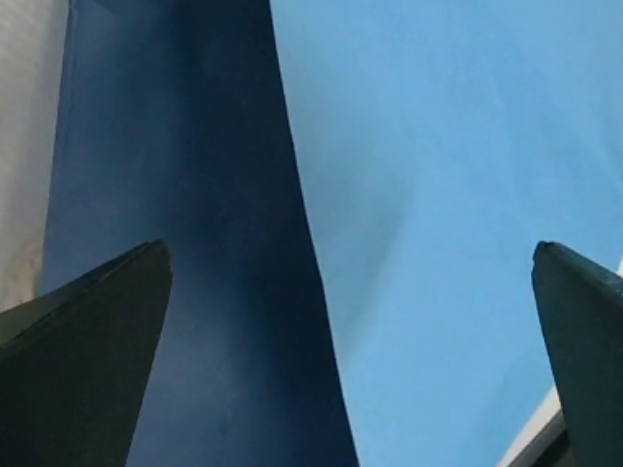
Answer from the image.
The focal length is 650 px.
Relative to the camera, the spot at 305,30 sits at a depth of 19.8 cm.
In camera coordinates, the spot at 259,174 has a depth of 21.7 cm.
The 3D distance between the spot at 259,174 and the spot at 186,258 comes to 3.8 cm.
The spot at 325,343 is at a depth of 26.7 cm.
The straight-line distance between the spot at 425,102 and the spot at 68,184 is 12.3 cm.
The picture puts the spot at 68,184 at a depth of 19.0 cm.
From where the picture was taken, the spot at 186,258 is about 22.0 cm away.
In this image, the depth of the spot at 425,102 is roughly 22.9 cm.
